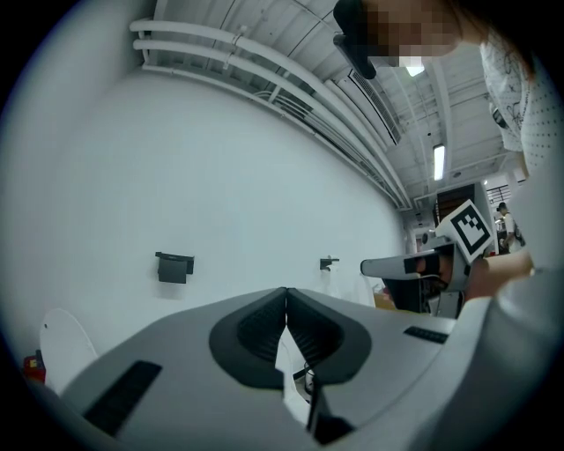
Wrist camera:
Do you think the surface at column 268, row 240 or the surface at column 357, row 126 is closer to the camera? Reply in plain English.

The surface at column 268, row 240 is the nearer one.

Do you think the surface at column 293, row 177 or the surface at column 386, row 271 is closer to the camera? Reply in plain English.

The surface at column 386, row 271 is the nearer one.

Do you think the surface at column 263, row 250 or the surface at column 380, row 306 is closer to the camera? Reply in plain English.

The surface at column 263, row 250 is the nearer one.

What is the direct line distance between the surface at column 263, row 250 and the surface at column 293, row 177 in cm? Reply in plain English.

Straight line: 68.8 cm.

Determine the distance from the surface at column 357, row 126 to the surface at column 380, row 306. I need it in cm. Reply in plain English.

Best guess: 213.7 cm.

